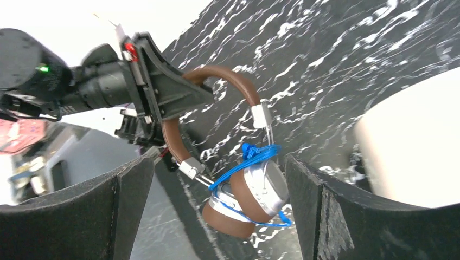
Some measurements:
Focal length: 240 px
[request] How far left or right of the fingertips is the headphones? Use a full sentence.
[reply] Compared with the fingertips, the headphones sit off to the side by 2.9 centimeters right.
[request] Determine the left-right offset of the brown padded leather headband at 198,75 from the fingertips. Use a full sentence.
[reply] Relative to the jaws, the side-to-side position of the brown padded leather headband at 198,75 is 3.0 centimeters left.
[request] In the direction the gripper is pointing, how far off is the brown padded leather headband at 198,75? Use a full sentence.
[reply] Counting only the direction the gripper points, the brown padded leather headband at 198,75 is ahead of the jaw tips by 16.5 centimeters.
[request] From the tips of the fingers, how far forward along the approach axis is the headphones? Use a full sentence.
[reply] The approach-axis offset between the TCP and the headphones is 3.3 centimeters.
